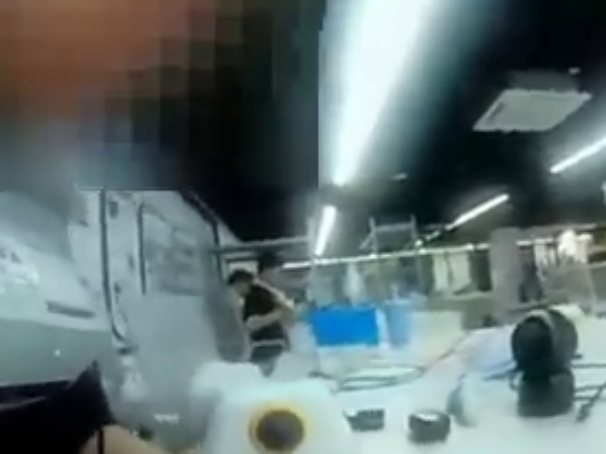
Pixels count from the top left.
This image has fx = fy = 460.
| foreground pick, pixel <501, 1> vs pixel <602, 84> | Pixel <501, 1>. |
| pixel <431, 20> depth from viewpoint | 287 centimeters. |
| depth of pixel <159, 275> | 373 centimeters. |
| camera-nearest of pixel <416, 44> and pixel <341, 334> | Pixel <341, 334>. |
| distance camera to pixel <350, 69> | 333 centimeters. |
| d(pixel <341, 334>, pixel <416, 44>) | 250 centimeters. |
